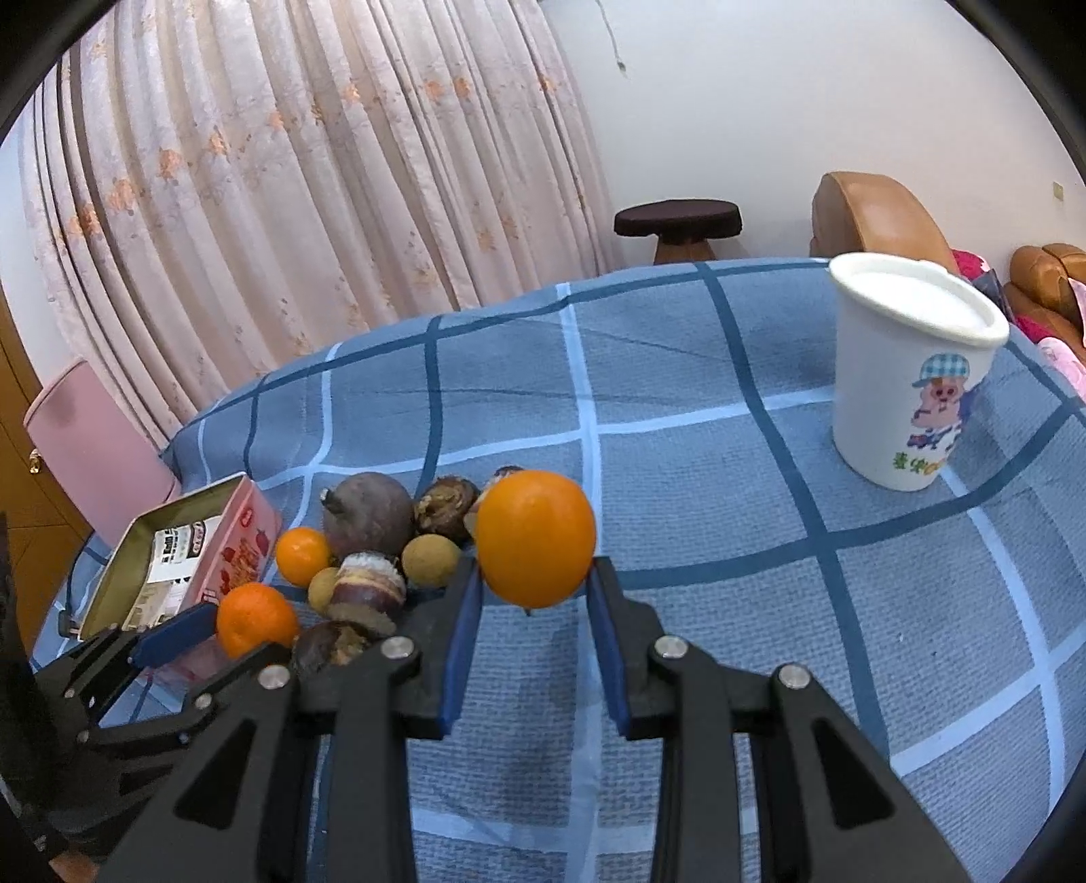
Tell me how far into the scene the blue checked cloth at (677, 388) sits, measured from the camera.
a. 7.3 centimetres
b. 11.0 centimetres
c. 24.4 centimetres
d. 16.4 centimetres
Answer: c
How far does the camera sit from the small orange at (537, 522)?
a. 23.4 centimetres
b. 50.2 centimetres
c. 10.9 centimetres
d. 108.0 centimetres
Answer: c
What's the distance to the dark brown wrinkled round fruit at (371, 510) from the camera position?
a. 9.4 centimetres
b. 19.0 centimetres
Answer: b
